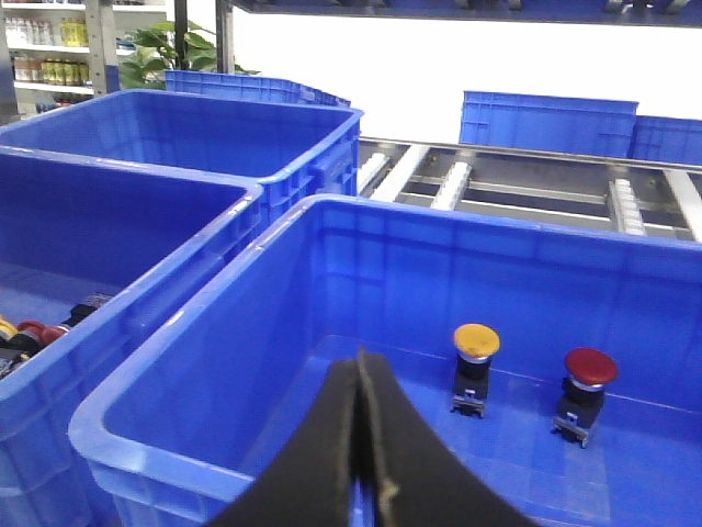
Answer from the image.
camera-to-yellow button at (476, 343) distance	43.4cm
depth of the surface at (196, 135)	83.3cm
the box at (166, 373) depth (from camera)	29.7cm
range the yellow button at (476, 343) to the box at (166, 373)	24.4cm
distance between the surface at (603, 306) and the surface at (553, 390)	8.9cm
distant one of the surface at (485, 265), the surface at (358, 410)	the surface at (485, 265)
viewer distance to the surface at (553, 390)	47.2cm
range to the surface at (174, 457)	21.8cm
